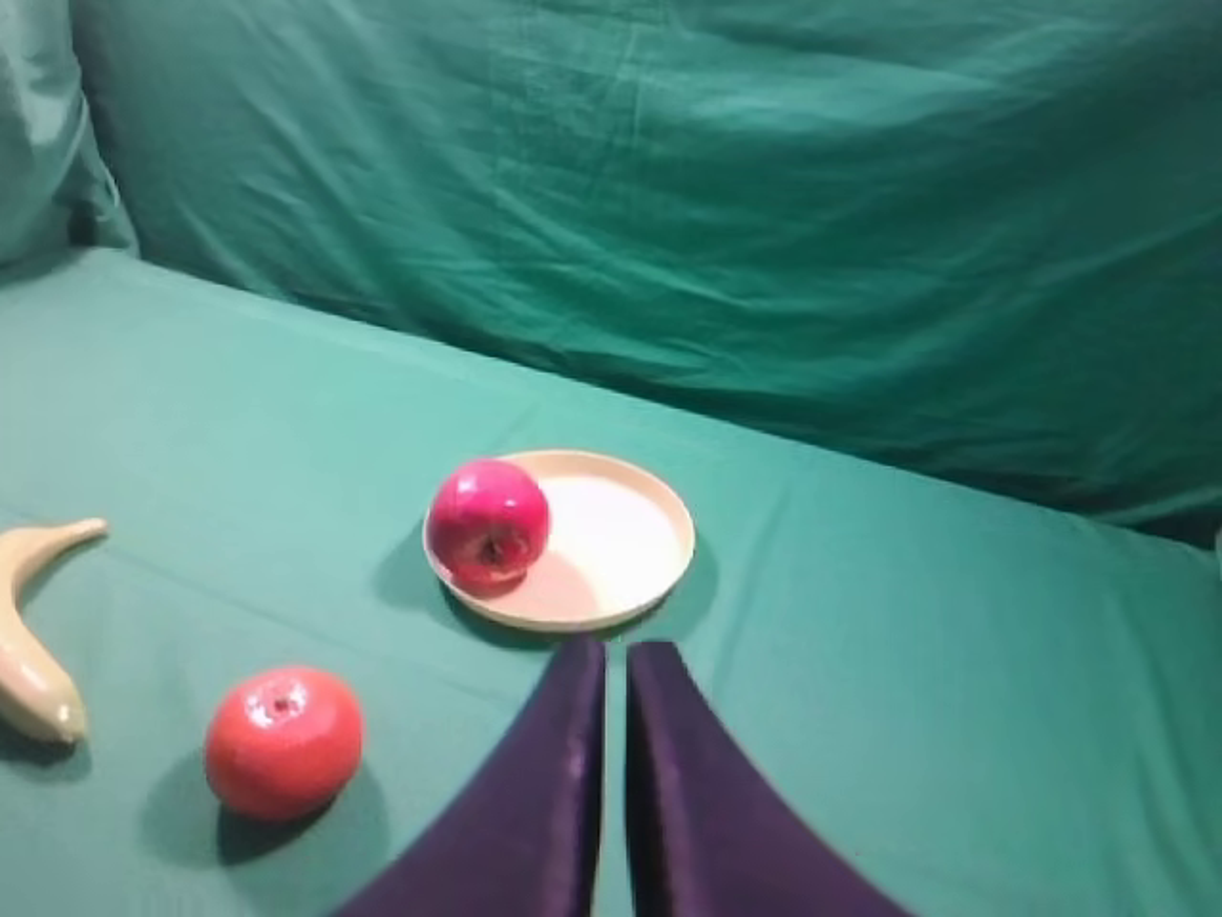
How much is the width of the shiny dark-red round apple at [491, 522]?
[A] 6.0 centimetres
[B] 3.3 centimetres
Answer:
A
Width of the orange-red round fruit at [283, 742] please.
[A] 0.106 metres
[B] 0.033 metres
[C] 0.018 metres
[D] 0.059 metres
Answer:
D
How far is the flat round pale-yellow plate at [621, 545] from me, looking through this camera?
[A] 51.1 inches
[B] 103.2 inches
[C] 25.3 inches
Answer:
C
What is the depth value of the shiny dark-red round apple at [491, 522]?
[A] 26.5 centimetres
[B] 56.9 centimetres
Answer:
B
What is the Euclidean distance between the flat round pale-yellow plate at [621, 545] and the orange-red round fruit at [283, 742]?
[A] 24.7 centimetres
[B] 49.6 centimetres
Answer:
A
